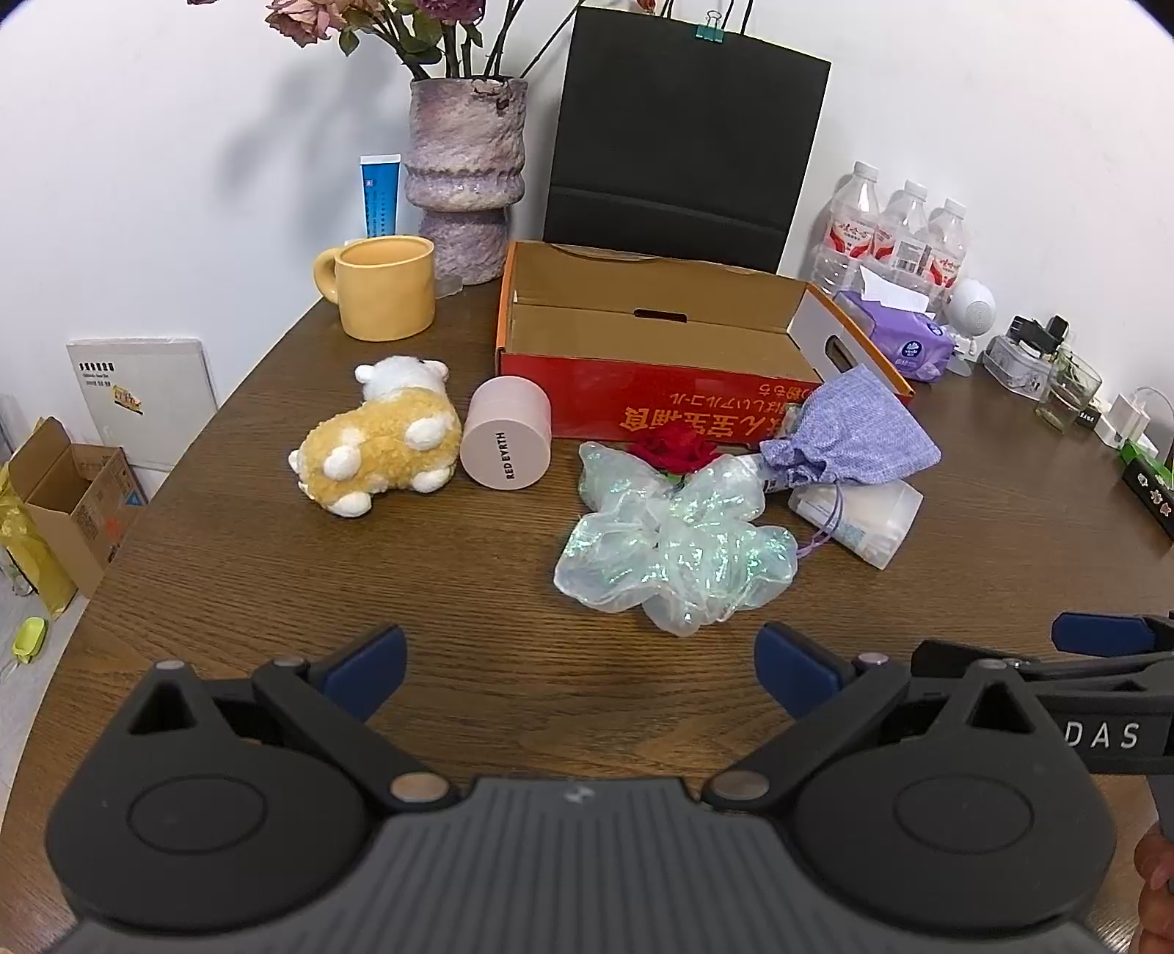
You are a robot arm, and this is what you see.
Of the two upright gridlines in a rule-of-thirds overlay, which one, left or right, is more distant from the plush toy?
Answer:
right
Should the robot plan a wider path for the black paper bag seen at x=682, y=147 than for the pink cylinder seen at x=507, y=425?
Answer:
yes
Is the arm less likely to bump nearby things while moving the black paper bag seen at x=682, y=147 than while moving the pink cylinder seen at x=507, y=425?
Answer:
no
